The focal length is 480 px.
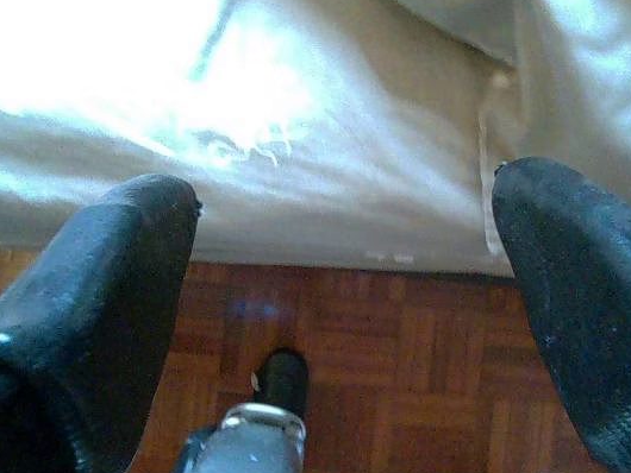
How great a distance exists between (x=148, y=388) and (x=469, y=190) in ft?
0.69

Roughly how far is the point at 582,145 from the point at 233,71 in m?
0.17

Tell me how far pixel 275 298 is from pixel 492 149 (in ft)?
1.60

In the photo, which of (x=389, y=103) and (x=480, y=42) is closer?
(x=480, y=42)

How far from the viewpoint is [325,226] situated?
27.6 centimetres

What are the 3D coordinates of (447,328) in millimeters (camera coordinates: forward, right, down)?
(675, 189, 133)

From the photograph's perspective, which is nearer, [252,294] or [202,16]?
[202,16]

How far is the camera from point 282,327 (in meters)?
0.68

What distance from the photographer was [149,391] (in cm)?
7.5

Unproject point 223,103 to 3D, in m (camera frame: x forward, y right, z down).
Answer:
(0.250, -0.048, -0.068)

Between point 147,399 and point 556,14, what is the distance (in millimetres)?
183

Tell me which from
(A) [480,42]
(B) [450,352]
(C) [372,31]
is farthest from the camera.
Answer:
(B) [450,352]

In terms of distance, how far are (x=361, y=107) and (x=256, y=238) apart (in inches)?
3.88

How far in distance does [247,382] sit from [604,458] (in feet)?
2.16

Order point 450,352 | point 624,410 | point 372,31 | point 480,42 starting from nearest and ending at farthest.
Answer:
point 624,410 < point 480,42 < point 372,31 < point 450,352

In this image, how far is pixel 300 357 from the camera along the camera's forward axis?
0.67m

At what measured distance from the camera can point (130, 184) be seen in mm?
85

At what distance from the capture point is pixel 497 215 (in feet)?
0.33

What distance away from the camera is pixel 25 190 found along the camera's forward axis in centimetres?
26.6

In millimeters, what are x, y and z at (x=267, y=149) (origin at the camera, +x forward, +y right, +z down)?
(252, -25, -46)

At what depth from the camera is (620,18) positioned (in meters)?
0.16

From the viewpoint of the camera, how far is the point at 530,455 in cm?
67.2

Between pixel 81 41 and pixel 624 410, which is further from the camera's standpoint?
pixel 81 41
